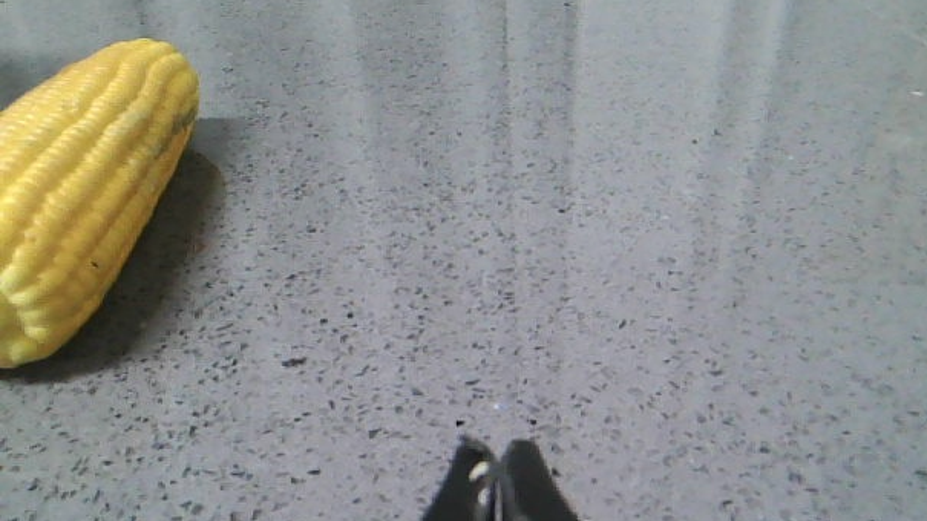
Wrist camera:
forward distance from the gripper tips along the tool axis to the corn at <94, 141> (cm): 12
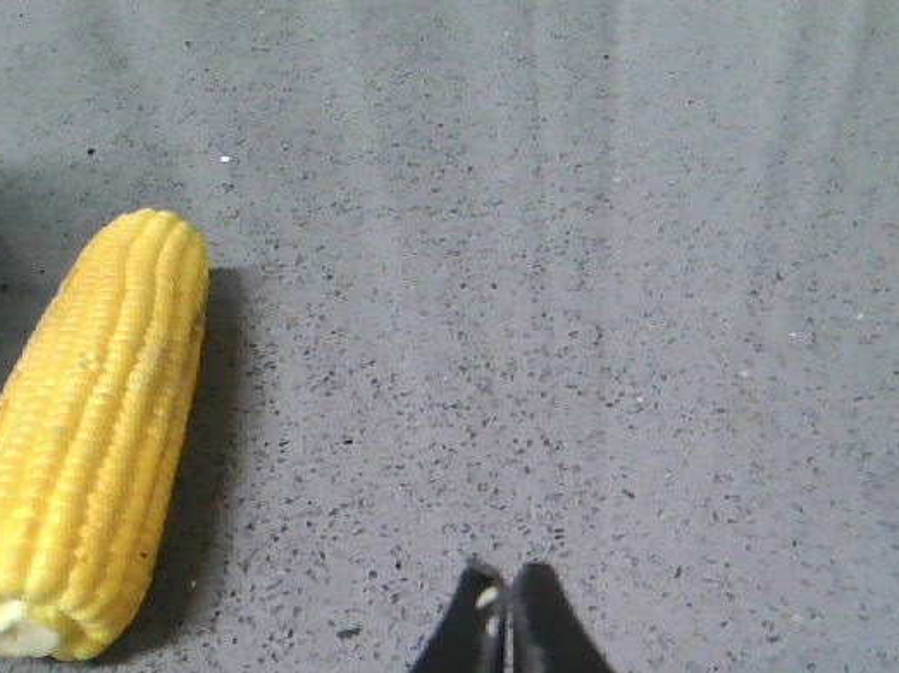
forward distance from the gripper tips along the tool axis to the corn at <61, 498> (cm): 9
